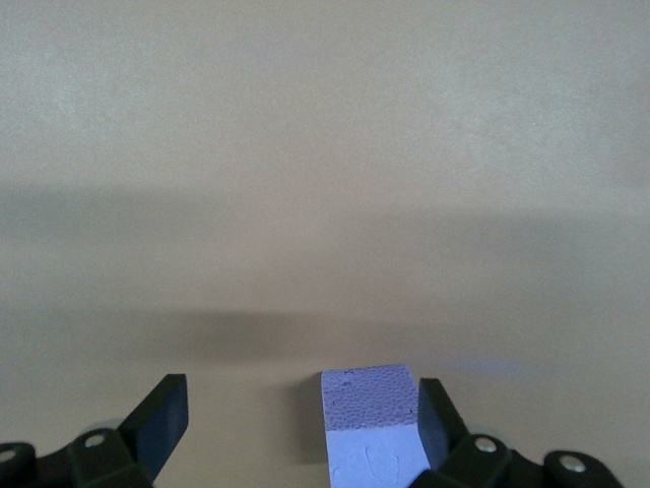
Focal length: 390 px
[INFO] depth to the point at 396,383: 24.7 cm
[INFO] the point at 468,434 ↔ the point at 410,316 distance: 14.5 cm
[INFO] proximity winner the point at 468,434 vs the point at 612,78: the point at 468,434
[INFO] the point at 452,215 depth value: 24.6 cm
